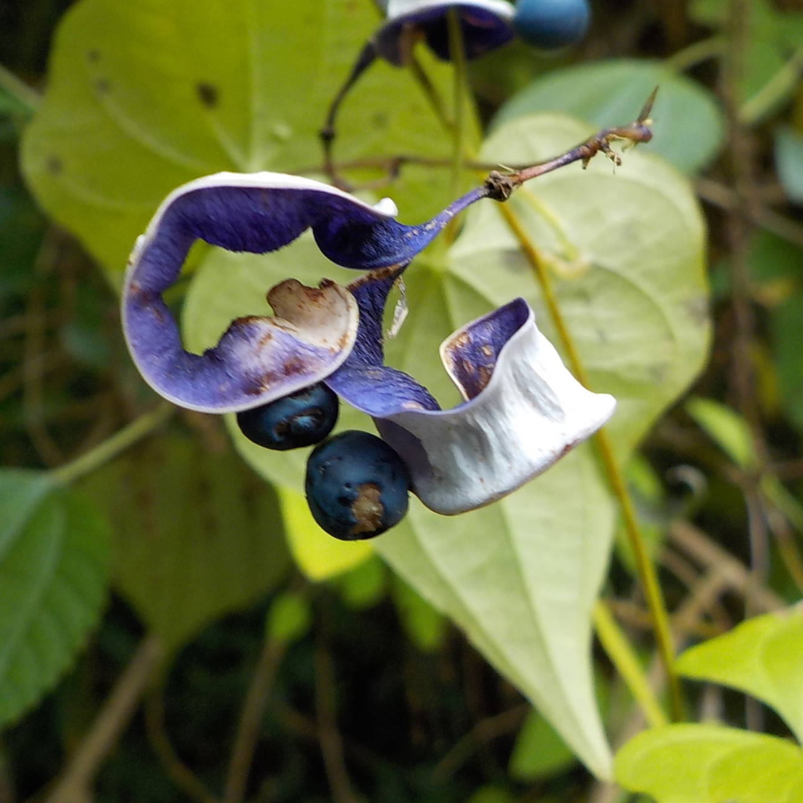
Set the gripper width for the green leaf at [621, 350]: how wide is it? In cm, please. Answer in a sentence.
The width across the green leaf at [621, 350] works out to 5.4 cm.
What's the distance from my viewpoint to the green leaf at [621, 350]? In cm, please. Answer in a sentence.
Seen from the camera, the green leaf at [621, 350] lies at a depth of 15.0 cm.
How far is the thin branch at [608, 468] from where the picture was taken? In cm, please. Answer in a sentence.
Looking through the camera, the thin branch at [608, 468] is about 14.2 cm away.
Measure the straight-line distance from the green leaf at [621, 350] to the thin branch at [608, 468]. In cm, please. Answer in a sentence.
The vector from the green leaf at [621, 350] to the thin branch at [608, 468] has a length of 1.5 cm.
